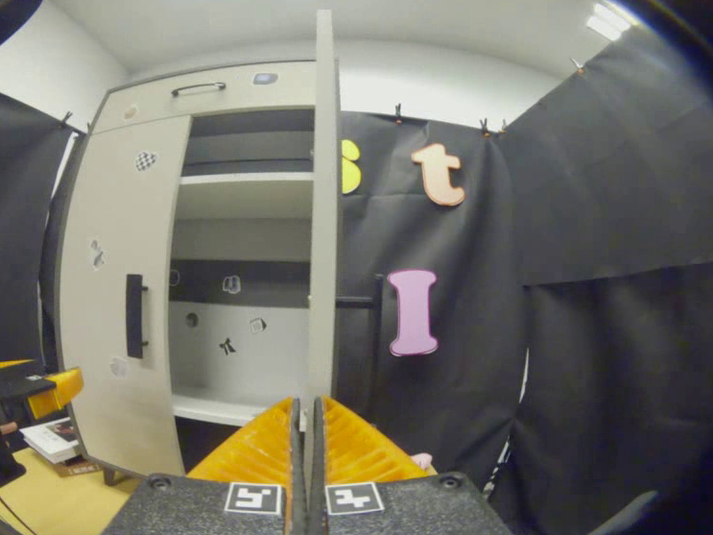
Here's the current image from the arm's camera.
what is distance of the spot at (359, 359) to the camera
About 916 mm
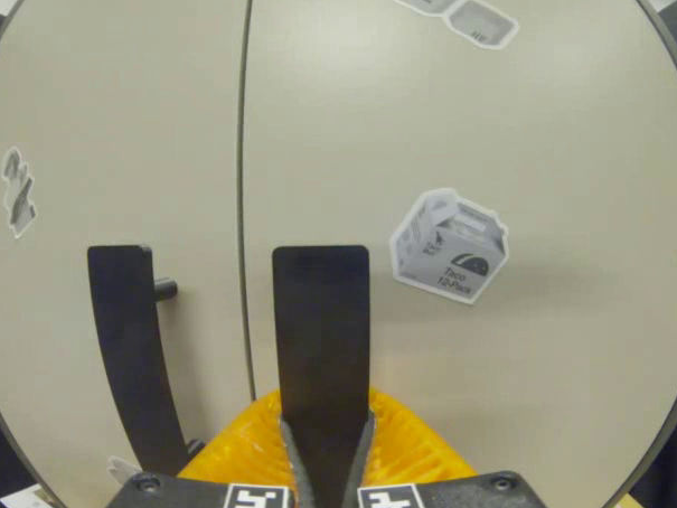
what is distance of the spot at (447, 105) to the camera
About 133 mm
